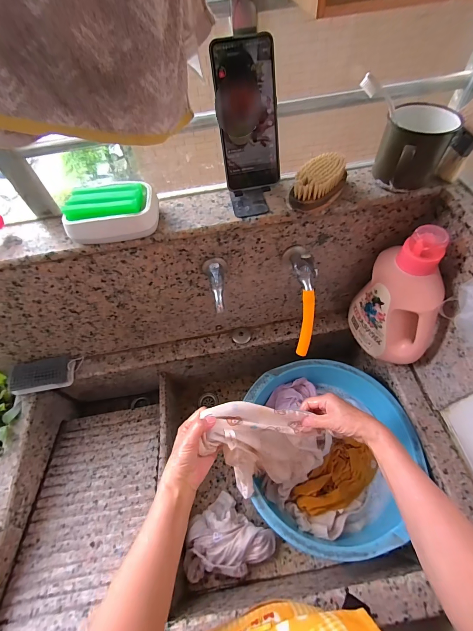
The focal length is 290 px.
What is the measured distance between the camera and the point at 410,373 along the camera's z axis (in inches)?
24.95

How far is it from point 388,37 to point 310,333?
0.629m

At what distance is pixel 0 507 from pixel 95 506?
0.164m

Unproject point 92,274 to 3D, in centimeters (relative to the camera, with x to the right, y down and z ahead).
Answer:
(-24.9, -7.0, 49.7)

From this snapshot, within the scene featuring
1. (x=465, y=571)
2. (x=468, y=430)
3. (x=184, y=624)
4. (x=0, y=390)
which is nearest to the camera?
(x=465, y=571)

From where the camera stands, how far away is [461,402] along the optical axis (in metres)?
0.518

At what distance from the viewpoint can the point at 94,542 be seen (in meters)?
0.554

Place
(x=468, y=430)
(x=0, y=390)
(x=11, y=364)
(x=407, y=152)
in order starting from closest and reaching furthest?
1. (x=407, y=152)
2. (x=468, y=430)
3. (x=11, y=364)
4. (x=0, y=390)

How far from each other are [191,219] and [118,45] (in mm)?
212

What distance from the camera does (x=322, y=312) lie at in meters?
0.725

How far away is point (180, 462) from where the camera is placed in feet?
1.355

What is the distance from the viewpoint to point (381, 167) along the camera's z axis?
45.9 cm

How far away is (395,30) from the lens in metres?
0.570

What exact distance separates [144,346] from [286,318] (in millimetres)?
363

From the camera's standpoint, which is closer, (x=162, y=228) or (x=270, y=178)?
(x=270, y=178)

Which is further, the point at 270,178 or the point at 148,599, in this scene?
the point at 270,178

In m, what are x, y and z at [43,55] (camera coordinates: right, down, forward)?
(-0.191, -0.257, 0.285)

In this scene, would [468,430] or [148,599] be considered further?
[468,430]

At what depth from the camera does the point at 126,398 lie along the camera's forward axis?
89.2cm

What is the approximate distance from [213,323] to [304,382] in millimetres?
285

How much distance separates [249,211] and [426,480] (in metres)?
0.449

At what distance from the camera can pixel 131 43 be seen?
28.7 cm

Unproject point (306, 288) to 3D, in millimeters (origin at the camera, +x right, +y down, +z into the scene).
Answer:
(118, -45, 486)
